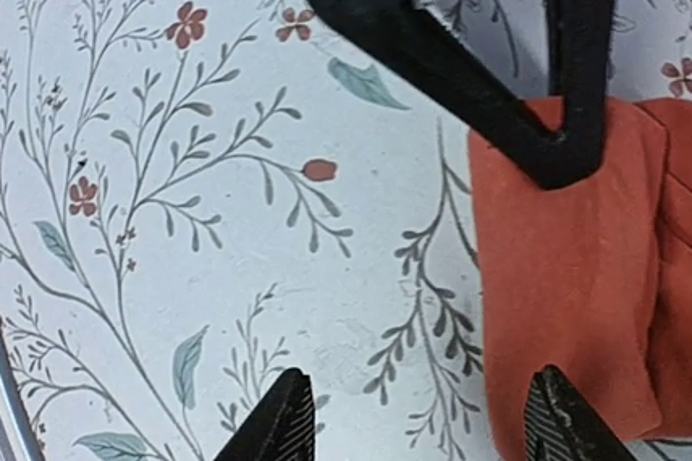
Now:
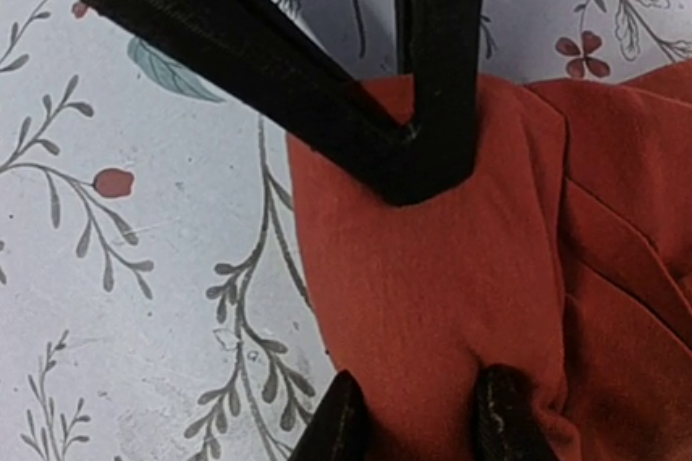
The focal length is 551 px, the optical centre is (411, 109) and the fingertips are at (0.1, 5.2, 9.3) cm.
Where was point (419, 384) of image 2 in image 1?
[550, 321]
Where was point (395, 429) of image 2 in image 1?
[531, 355]
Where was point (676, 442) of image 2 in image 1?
out of view
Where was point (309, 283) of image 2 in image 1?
[479, 245]
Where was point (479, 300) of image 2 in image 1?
[597, 262]
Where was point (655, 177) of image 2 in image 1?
out of view
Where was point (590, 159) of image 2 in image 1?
[685, 159]
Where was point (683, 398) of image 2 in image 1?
out of view
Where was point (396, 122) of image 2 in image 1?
[549, 129]
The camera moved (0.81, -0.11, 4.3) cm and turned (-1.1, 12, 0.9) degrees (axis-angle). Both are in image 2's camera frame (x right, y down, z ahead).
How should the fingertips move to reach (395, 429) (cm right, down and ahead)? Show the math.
Match in image 1: (531, 355)
Lens distortion: too large to triangulate
Depth ≈ 8.5 cm
Right of the camera ≈ -0.3 cm
Down from the camera ≈ 5.6 cm
Offset = (right, down, depth) - fingertips = (-0.3, 5.6, 8.5) - (0.1, 5.2, 9.3) = (-0.4, 0.4, -0.8) cm
Between the fingers? yes
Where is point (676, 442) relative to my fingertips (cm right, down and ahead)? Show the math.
Match in image 1: out of view, so can't triangulate
Depth ≈ 8.8 cm
Right of the camera ≈ 5.3 cm
Down from the camera ≈ 6.7 cm
Offset = (right, down, depth) - fingertips = (5.3, 6.7, 8.8) - (0.1, 5.2, 9.3) = (5.2, 1.5, -0.5) cm
Between the fingers? no
